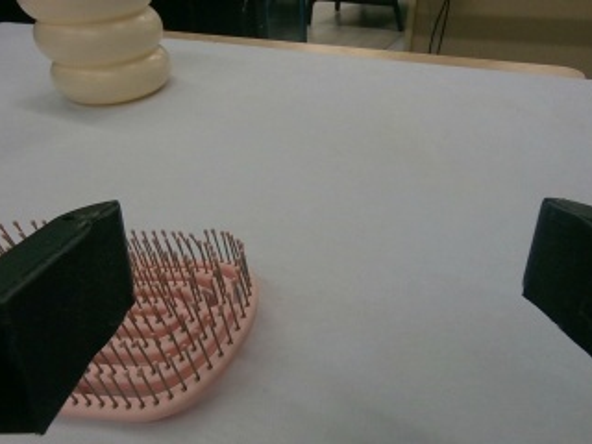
- I'm wondering how far the brush at column 165, row 324 is from the spot at column 504, row 128. Reply in plain English.
- ~25.7 centimetres
- How far does the camera sit from the brush at column 165, row 324? Reply in plain English.
- Its depth is about 15.1 centimetres.
- Which is more close to camera, the spot at column 104, row 60 or the spot at column 37, row 163? Reply in plain English.
- Going with the spot at column 37, row 163.
- Verify: the spot at column 419, row 274 has smaller depth from the camera than the spot at column 504, row 128.
- yes
- Give the range difference of the spot at column 267, row 213 relative to the spot at column 245, row 413. Reply in plain English.
- Around 8.6 centimetres, I think.
- Find the distance between the spot at column 252, row 271 and the camera. Reply in plain English.
- Around 18.4 centimetres.
